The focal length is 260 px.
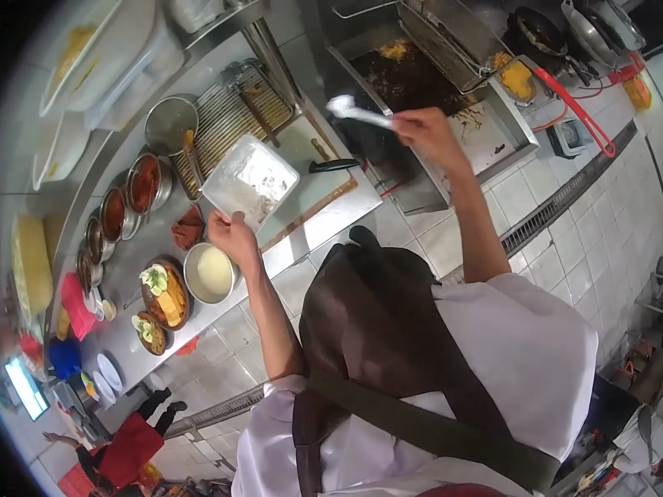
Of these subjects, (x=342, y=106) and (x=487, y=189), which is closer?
(x=342, y=106)

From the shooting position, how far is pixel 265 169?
530 mm

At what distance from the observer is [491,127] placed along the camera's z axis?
636 millimetres

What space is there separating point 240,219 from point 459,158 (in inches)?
14.07

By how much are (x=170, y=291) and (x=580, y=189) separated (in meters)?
2.70

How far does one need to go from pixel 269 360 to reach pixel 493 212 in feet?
5.19

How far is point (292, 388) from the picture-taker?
38.6 centimetres

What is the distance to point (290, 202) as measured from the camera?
0.66 m

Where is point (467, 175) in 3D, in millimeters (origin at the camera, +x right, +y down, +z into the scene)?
(192, -108, 318)

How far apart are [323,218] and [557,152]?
1568mm

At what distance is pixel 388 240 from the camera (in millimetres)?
1522

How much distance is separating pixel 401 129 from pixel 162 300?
2.799 feet

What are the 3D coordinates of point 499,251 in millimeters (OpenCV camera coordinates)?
(276, 3, 357)

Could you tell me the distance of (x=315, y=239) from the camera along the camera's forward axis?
0.69m

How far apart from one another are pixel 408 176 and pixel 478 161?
2.129 feet

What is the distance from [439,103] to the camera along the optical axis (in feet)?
2.24

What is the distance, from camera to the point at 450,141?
1.026 feet

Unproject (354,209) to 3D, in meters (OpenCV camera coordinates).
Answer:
(0.058, -0.100, 0.657)

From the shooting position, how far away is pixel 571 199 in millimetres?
1299
